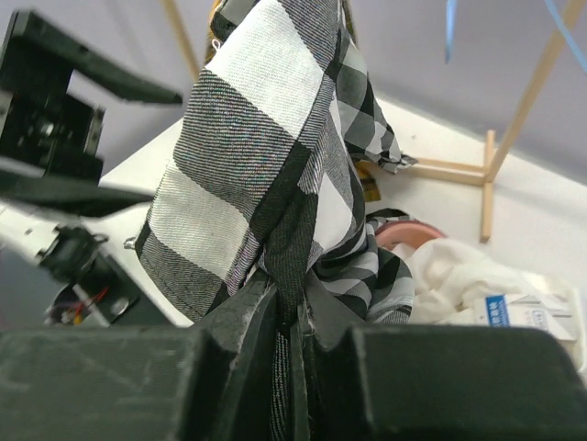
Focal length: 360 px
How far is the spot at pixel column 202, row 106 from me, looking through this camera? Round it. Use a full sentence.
From where the picture was taken, the spot at pixel column 202, row 106 is about 4 in away.
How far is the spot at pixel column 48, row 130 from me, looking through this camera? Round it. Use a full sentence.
From where the picture was taken, the spot at pixel column 48, row 130 is about 11 in away.
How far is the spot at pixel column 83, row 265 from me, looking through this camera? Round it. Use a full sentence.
From where the picture was taken, the spot at pixel column 83, row 265 is about 24 in away.
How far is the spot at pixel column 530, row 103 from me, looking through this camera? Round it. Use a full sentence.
From where the picture was taken, the spot at pixel column 530, row 103 is about 21 in away.
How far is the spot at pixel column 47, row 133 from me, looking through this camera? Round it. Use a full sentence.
From where the picture was taken, the spot at pixel column 47, row 133 is about 11 in away.
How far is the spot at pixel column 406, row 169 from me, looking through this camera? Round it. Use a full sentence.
From where the picture was taken, the spot at pixel column 406, row 169 is about 29 in away.
